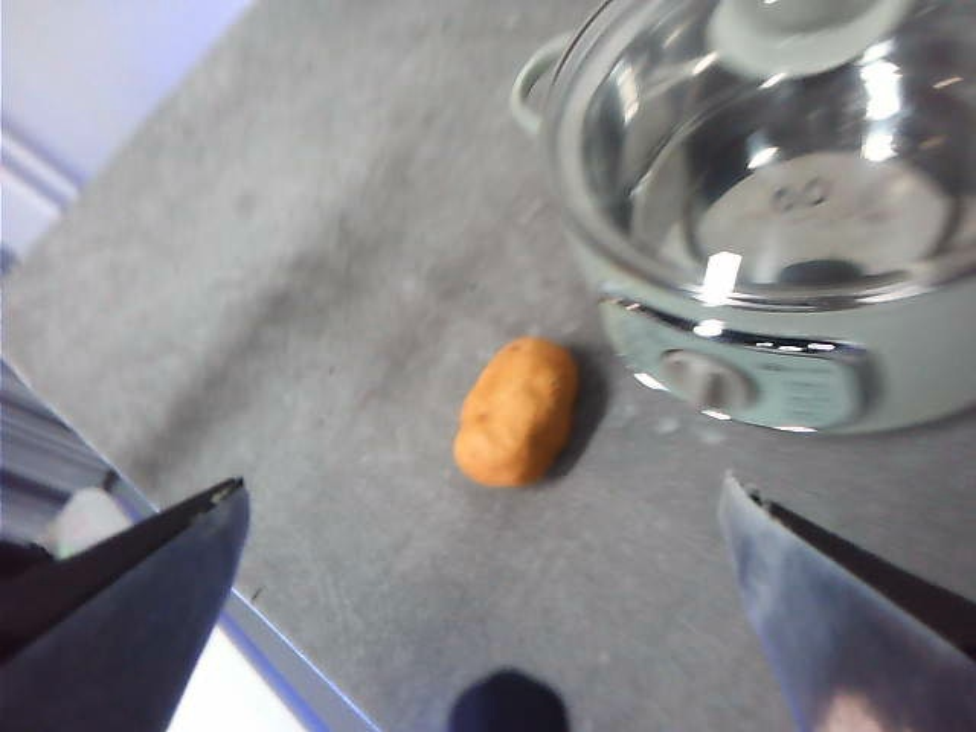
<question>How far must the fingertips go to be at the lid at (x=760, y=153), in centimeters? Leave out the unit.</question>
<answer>34.7</answer>
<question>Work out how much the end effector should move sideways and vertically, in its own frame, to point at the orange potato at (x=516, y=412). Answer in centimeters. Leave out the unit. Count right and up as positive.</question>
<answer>(0.9, -8.5)</answer>
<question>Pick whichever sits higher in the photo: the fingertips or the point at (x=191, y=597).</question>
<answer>the fingertips</answer>
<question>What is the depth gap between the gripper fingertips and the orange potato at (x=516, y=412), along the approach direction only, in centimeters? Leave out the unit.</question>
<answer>21.8</answer>
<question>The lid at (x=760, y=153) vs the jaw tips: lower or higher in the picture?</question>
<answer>higher</answer>
